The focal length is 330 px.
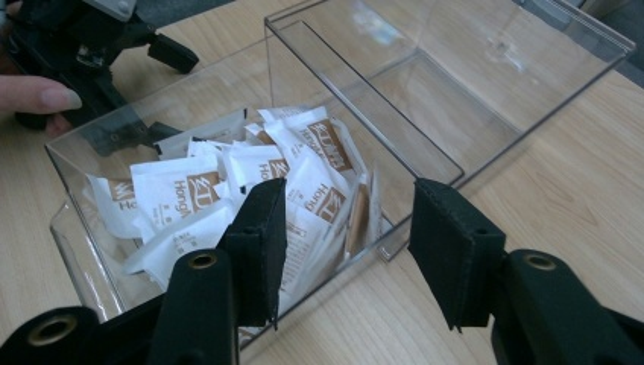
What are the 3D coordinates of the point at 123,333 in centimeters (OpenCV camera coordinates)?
(-3.7, 2.8, 6.1)

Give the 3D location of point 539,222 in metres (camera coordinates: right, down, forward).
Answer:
(0.182, 0.034, 0.273)

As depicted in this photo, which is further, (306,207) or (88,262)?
(306,207)

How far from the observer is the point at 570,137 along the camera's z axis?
1.040 ft

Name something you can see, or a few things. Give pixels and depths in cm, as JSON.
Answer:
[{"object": "little white sachets", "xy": [230, 189], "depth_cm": 19.9}]

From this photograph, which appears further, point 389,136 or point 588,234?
point 588,234

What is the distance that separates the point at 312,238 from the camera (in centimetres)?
19.8

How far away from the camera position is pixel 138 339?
0.06m

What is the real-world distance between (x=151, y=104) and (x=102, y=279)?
11.0 centimetres

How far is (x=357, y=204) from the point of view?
0.642ft

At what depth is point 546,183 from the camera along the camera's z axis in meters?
0.29

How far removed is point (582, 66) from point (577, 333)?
27.1cm

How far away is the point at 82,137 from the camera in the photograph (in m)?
0.18

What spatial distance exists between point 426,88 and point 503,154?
183 mm

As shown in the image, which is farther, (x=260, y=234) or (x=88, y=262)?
(x=88, y=262)

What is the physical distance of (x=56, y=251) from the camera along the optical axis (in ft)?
0.79

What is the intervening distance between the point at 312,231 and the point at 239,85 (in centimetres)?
13.3

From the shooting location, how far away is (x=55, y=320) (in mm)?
56
